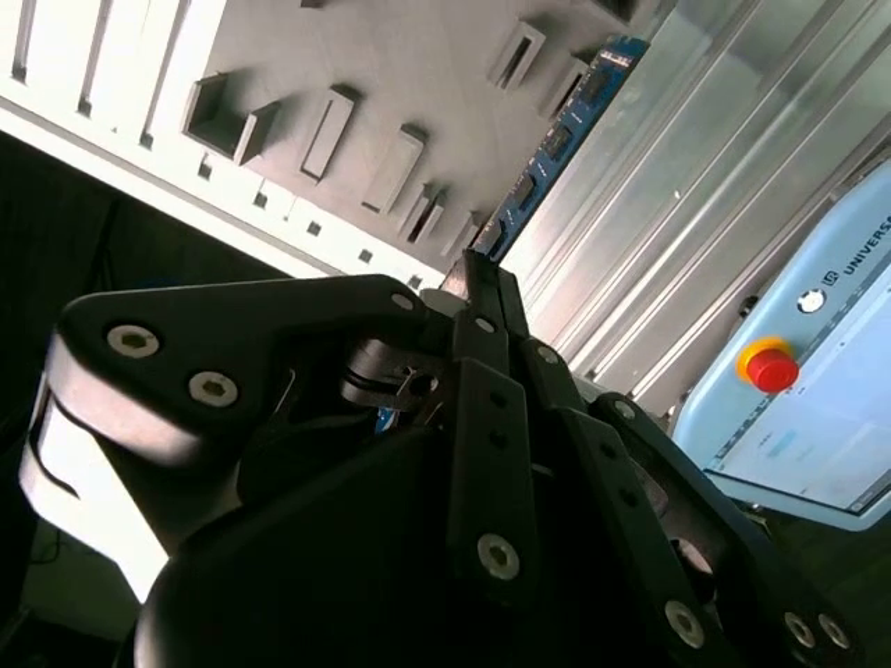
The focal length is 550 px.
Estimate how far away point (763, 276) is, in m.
0.39
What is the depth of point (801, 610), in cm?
8.7
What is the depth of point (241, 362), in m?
0.08
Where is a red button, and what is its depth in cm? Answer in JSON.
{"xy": [771, 369], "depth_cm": 35.7}
